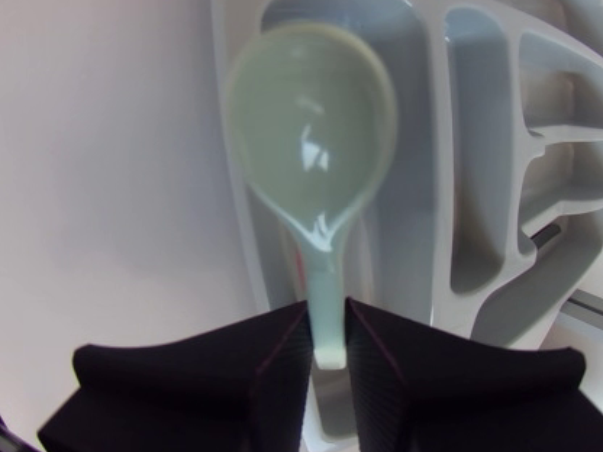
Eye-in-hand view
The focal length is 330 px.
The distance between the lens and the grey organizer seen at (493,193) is 134 mm.
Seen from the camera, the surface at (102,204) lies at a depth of 99 mm.
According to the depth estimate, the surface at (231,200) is 120 mm from the camera.
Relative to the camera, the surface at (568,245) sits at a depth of 256 mm.
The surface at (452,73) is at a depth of 130 mm.
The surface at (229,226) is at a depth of 123 mm.
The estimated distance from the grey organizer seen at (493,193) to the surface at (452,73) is 60 mm.
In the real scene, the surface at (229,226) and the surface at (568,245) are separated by 327 mm, point to point.
